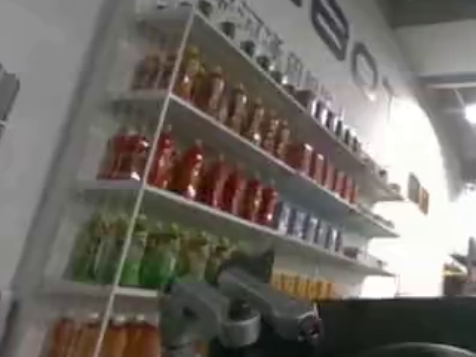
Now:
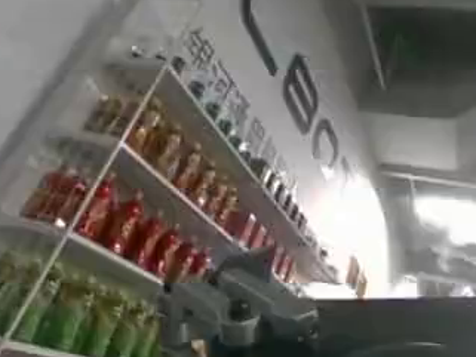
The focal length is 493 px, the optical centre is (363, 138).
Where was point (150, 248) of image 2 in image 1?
[221, 189]
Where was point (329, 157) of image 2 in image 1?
[370, 80]
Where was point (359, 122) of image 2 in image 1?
[393, 39]
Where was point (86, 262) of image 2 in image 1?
[166, 211]
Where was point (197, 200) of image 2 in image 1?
[253, 138]
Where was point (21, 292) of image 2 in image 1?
[117, 245]
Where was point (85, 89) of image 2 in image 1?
[123, 52]
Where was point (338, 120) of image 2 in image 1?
[372, 41]
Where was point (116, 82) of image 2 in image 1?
[150, 38]
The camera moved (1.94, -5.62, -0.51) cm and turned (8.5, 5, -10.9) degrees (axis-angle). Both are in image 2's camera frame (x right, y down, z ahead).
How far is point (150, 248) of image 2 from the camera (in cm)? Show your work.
Same point in image 1: (221, 189)
Lens distortion: small
Without the rotation = (221, 189) rotated by (-8.5, -5, 10.9) degrees = (155, 233)
Shift in y = 233 - 248 = -15 px
Pixels from centre = 233 - 138 = 95 px
Depth = (focal length * move down - pixels from centre * move ahead) / shift = (493 * (-5.62) - 95 * (-0.51)) / (-15) = (-2770.66 - (-48.45)) / (-15) = -2722.21 / (-15) = 181.5 cm
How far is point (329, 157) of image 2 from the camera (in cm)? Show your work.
Same point in image 1: (370, 80)
Lens distortion: small
Without the rotation = (370, 80) rotated by (-8.5, -5, 10.9) degrees = (331, 151)
Shift in y = 151 - 157 = -6 px, too small to triangulate
Estimated depth ~ 438.4 cm
